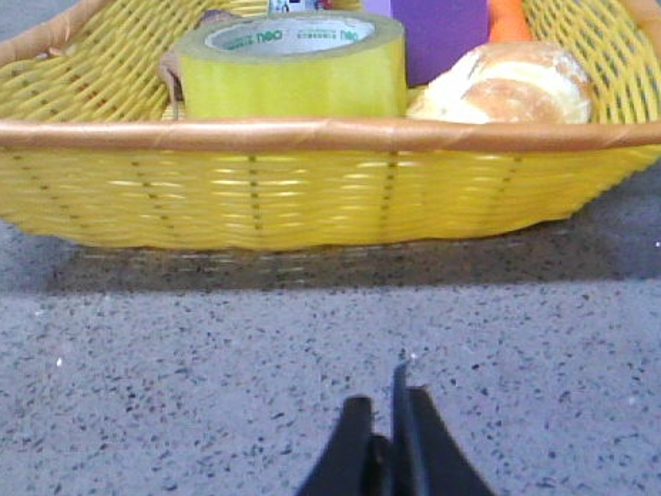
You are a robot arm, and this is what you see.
(1) how far is the bread roll at x=507, y=86 from the tape at x=295, y=66 in real life
A) 18 centimetres B) 9 centimetres C) 36 centimetres D) 4 centimetres
Solution: B
(2) how far is pixel x=128, y=70 from pixel x=344, y=157 in real life
A) 22 centimetres B) 13 centimetres
Solution: A
(3) how far is the purple block at x=422, y=3 from the yellow basket at x=352, y=193 in real life
A) 19 centimetres B) 10 centimetres
Solution: A
(4) how far is pixel x=107, y=13 from pixel x=322, y=431 in real life
A) 31 centimetres B) 10 centimetres C) 6 centimetres D) 18 centimetres
Solution: A
(5) how far is pixel x=637, y=70 from pixel x=336, y=106 in real life
A) 23 centimetres B) 12 centimetres
Solution: B
(6) Is the camera more than 10 centimetres away from the tape at x=295, y=66?
A) No B) Yes
Solution: B
(7) nearer the camera? the yellow basket at x=352, y=193 or the purple block at x=422, y=3
A) the purple block B) the yellow basket
Solution: B
(8) How far does the camera sit from pixel x=637, y=70?
A) 27 centimetres B) 228 centimetres C) 112 centimetres D) 56 centimetres
Solution: A
